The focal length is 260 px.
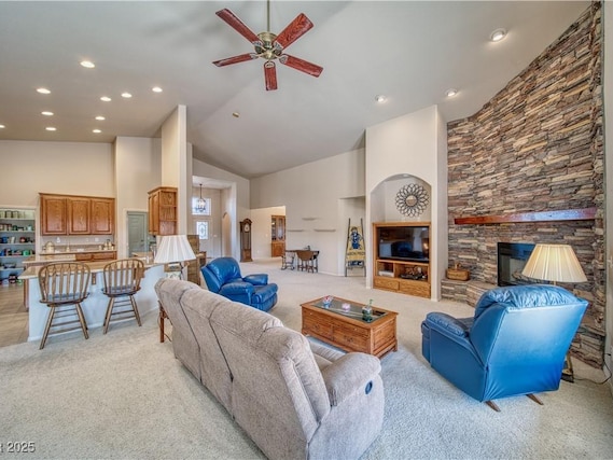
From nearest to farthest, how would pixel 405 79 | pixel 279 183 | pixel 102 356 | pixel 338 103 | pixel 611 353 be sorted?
pixel 611 353 < pixel 102 356 < pixel 405 79 < pixel 338 103 < pixel 279 183

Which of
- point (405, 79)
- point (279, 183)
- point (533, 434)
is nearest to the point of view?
point (533, 434)

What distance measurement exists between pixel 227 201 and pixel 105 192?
4.82 m

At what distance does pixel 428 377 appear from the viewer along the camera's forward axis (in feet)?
7.80

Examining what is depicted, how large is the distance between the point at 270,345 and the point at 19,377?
2937 mm

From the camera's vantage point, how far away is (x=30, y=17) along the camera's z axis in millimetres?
2977

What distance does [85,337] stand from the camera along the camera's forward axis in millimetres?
3381

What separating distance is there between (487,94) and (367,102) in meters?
2.03

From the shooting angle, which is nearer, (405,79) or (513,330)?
(513,330)

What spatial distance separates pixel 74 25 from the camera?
122 inches

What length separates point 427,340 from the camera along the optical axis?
8.41ft

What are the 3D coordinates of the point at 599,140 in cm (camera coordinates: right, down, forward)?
(297, -90, 249)

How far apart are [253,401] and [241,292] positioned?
2320 mm

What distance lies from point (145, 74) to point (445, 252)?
19.9 feet

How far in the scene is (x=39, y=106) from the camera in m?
4.86

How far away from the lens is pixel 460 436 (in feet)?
5.55

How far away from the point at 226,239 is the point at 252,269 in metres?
3.33

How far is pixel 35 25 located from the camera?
10.1 ft

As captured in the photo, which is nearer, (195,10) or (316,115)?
(195,10)

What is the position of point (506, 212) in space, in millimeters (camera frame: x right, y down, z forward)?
(3231, -277, 4040)

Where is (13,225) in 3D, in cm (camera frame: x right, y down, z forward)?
(-713, -10, 676)

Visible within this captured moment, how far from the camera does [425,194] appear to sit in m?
5.61
